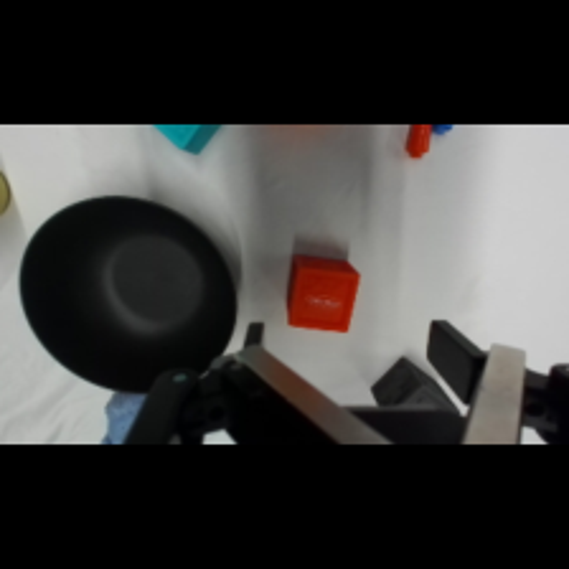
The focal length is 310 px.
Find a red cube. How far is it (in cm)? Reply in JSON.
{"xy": [323, 293], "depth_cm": 27.5}
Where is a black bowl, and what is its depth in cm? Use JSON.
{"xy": [123, 293], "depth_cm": 31.4}
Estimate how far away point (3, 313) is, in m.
0.317
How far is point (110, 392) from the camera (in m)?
0.349
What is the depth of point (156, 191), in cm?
29.0
